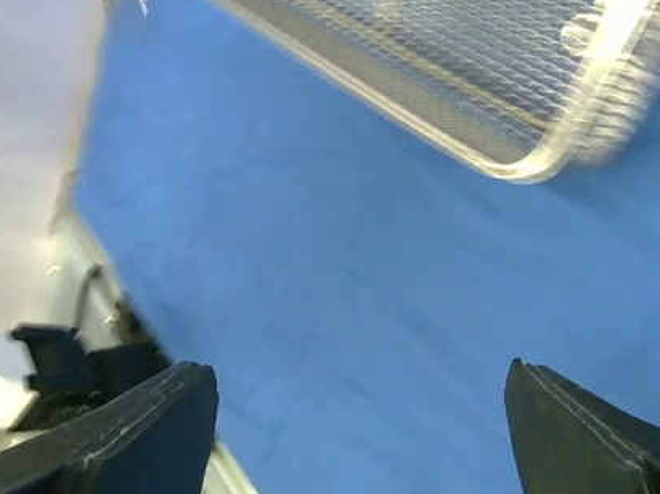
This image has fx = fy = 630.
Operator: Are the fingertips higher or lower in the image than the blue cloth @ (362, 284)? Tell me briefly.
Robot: In the image, the fingertips appear lower than the blue cloth @ (362, 284).
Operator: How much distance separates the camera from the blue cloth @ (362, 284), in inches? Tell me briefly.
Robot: 16.4 inches or so.
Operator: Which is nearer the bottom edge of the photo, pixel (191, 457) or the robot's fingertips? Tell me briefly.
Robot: Pixel (191, 457) is closer to the bottom edge than the robot's fingertips.
